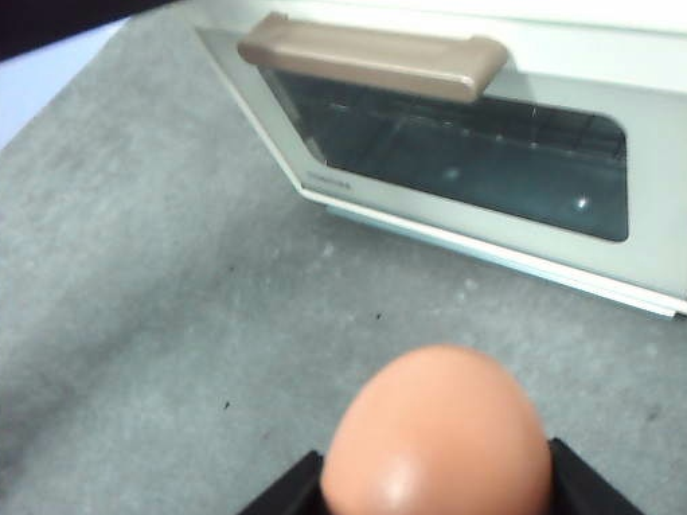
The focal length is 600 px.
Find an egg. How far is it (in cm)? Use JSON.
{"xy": [437, 479], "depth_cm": 9.3}
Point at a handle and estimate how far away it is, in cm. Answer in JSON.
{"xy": [418, 65], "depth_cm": 25.1}
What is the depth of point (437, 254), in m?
0.441
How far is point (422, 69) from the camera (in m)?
0.249
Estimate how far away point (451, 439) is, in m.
0.096
